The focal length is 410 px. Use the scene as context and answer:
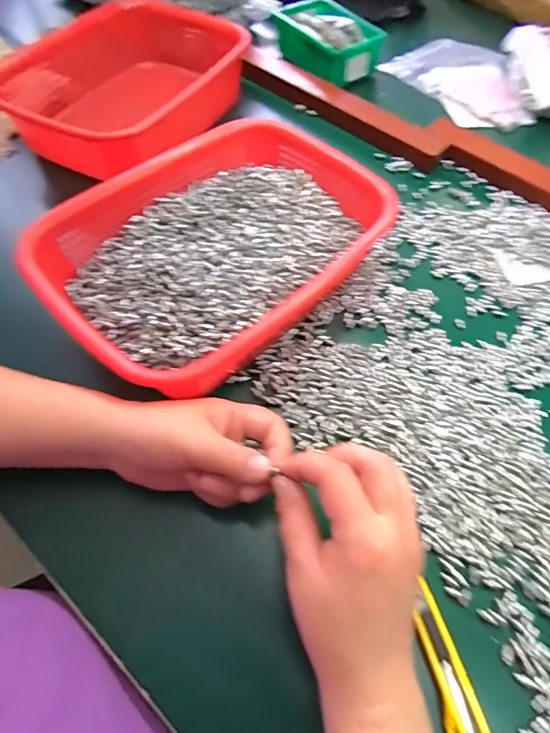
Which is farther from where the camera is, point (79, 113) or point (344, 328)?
point (79, 113)

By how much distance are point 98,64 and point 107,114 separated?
0.190 ft

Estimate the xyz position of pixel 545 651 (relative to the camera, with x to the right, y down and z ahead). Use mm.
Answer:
(171, 181, 248)

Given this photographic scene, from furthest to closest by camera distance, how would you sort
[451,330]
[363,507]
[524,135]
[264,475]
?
[524,135] > [451,330] > [264,475] > [363,507]

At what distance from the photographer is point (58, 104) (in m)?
0.53

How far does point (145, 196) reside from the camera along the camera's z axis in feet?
1.27

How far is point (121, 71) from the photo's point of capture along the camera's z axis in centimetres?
58.0

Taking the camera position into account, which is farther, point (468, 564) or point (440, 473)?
point (440, 473)

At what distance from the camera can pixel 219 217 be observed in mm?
401

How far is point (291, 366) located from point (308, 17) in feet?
1.92

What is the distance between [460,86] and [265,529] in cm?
66.0

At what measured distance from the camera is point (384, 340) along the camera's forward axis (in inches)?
14.55

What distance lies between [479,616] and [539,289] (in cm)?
30.7

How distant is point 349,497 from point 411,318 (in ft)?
0.73

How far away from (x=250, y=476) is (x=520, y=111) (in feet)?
2.07

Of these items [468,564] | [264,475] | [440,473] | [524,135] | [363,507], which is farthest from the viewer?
[524,135]

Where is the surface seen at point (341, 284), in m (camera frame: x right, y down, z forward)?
(0.066, -0.079, 0.394)

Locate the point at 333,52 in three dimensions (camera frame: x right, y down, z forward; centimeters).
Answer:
(8.1, -43.1, 55.3)

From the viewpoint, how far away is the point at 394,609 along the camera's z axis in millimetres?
201

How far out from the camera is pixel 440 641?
0.25m

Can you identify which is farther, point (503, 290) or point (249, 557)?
point (503, 290)

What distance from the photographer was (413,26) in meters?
0.71

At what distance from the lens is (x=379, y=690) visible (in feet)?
0.63
